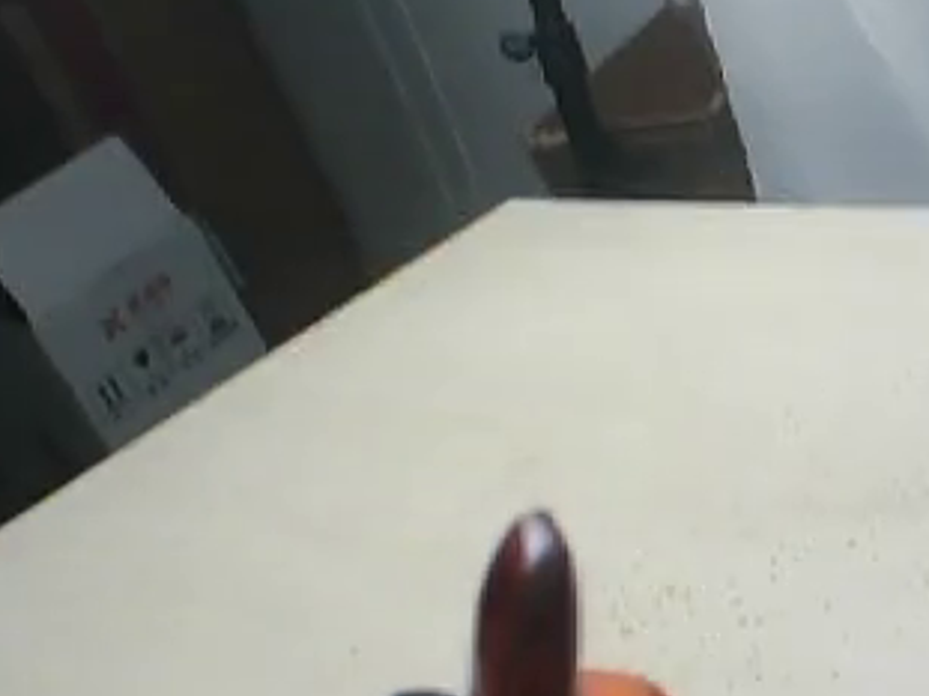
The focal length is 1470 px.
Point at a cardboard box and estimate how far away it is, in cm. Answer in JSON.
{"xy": [117, 279], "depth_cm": 146.0}
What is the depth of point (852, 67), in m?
0.807
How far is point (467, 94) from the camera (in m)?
1.578
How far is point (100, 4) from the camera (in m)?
1.650
